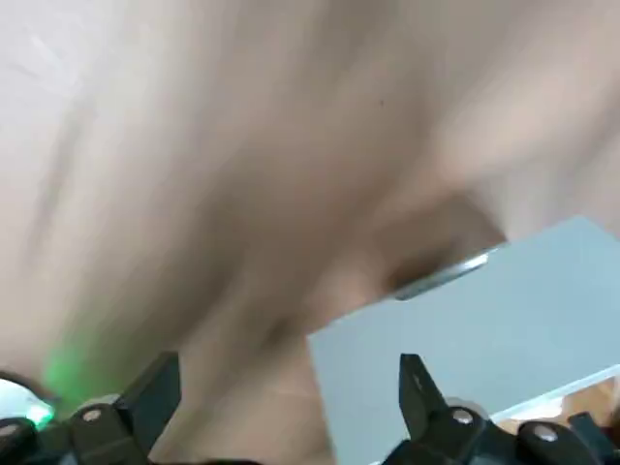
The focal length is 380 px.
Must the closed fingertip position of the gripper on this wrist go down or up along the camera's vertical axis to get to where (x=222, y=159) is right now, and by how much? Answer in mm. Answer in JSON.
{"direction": "up", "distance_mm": 146}

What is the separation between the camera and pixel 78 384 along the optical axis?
62.6cm

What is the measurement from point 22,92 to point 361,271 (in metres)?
0.48

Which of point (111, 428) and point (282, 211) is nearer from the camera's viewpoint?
point (111, 428)

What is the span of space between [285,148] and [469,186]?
280mm

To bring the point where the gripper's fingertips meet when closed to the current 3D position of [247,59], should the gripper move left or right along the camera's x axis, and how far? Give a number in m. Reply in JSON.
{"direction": "left", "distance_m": 0.060}

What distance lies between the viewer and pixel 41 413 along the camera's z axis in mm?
607

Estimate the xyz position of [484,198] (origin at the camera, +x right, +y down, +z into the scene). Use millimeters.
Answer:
(263, -60, 568)

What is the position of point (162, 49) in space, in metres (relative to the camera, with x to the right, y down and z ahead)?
(-0.151, -0.190, 0.376)

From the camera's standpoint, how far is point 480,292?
0.37 meters

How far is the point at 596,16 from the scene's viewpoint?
0.44m

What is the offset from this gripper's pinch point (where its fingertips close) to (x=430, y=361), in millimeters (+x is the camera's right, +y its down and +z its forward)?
(117, 63, 187)

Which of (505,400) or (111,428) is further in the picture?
(505,400)

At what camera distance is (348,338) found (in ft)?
1.32

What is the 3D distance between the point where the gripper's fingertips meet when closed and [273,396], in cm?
66.1

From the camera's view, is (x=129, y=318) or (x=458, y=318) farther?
(x=129, y=318)

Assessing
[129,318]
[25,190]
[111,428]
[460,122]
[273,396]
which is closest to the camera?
[111,428]

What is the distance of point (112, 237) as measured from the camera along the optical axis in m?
0.48

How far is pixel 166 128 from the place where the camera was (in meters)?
0.42

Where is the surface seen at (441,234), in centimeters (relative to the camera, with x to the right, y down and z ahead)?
(20.5, -0.5, 59.3)

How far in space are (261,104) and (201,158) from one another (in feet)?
0.32

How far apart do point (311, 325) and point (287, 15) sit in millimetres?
470

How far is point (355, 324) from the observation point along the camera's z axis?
16.27 inches

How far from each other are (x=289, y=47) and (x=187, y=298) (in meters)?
0.38

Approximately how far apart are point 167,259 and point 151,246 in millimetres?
29

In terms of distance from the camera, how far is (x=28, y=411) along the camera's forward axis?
0.59m

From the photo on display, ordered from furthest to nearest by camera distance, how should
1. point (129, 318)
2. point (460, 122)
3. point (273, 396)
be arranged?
point (273, 396), point (129, 318), point (460, 122)
